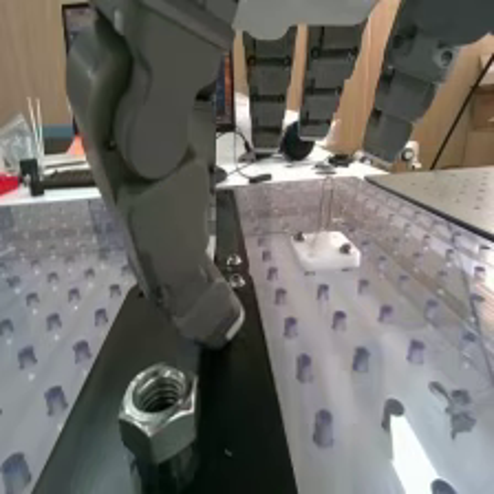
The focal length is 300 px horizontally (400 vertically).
grip width for the metal hex nut at pixel (157, 420):
2 centimeters
the metal hex nut at pixel (157, 420) z-depth:
7 centimeters
sensor-to-monitor at pixel (76, 18) distance:
94 centimeters
